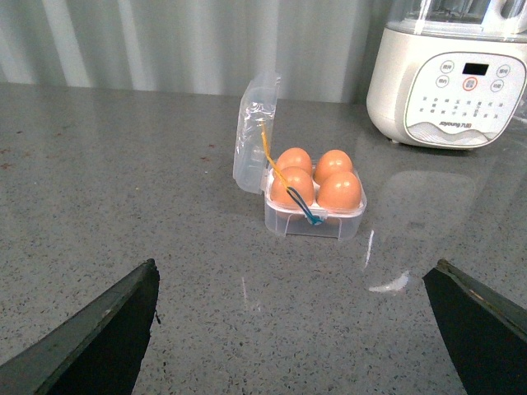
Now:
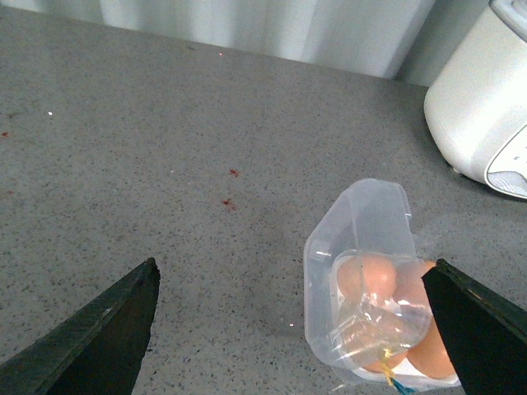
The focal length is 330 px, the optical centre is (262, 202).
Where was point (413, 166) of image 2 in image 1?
[357, 141]
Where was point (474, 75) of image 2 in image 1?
[383, 66]
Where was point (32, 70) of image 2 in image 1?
[80, 110]
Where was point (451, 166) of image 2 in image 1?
[390, 139]
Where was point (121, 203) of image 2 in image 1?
[128, 160]
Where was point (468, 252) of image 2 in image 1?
[397, 179]
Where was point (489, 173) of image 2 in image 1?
[408, 127]
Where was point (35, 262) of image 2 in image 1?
[67, 183]
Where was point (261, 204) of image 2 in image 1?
[229, 159]
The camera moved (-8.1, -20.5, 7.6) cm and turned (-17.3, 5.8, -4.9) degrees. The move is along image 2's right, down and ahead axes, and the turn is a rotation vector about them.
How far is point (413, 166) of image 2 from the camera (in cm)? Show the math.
Match in image 1: (357, 141)
Lens distortion: small
With the camera's turn undone = (357, 141) rotated by (17.3, -5.8, 4.9) degrees = (339, 40)
Shift in y = 40 - 166 = -126 px
Pixels from centre = 40 - 202 = -162 px
Depth = (focal length × move down - pixels from centre × move ahead) / shift = (330 × (-20.5) - (-162) × 7.6) / (-126) = (-6765 - (-1231.2)) / (-126) = -5533.8 / (-126) = 43.9 cm
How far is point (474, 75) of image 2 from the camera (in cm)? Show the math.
Match in image 1: (383, 66)
Lens distortion: small
With the camera's turn undone = (383, 66) rotated by (17.3, -5.8, 4.9) degrees = (382, -51)
Shift in y = -51 - 75 = -126 px
Pixels from centre = -51 - 202 = -253 px
Depth = (focal length × move down - pixels from centre × move ahead) / shift = (330 × (-20.5) - (-253) × 7.6) / (-126) = (-6765 - (-1922.8)) / (-126) = -4842.2 / (-126) = 38.4 cm
